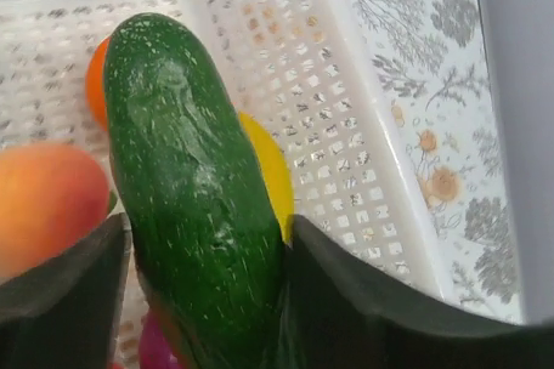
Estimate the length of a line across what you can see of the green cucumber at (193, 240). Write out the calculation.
Actual span ≈ 4.2 cm
Endpoints: (136, 256), (276, 219)
Apparent span = √((276 − 136)² + (256 − 219)²) = 145 px
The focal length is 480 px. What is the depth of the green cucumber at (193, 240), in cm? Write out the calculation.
Depth = focal length × actual span ÷ apparent span = 480 × 4.2 ÷ 145 = 13.9 cm
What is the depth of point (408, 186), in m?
0.25
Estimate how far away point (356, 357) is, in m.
0.08
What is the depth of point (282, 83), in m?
0.30
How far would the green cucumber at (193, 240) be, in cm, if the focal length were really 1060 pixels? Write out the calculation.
Depth = focal length × actual span ÷ apparent span = 1060 × 4.2 ÷ 145 = 30.7 cm
